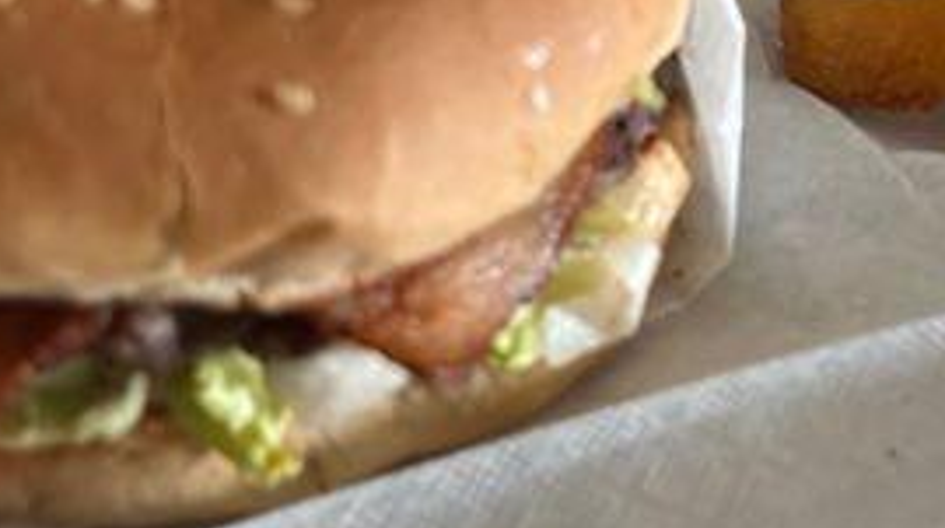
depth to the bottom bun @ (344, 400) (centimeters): 35.7
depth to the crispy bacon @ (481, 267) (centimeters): 36.2
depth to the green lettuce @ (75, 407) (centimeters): 34.7
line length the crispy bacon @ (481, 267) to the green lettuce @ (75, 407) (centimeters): 5.1
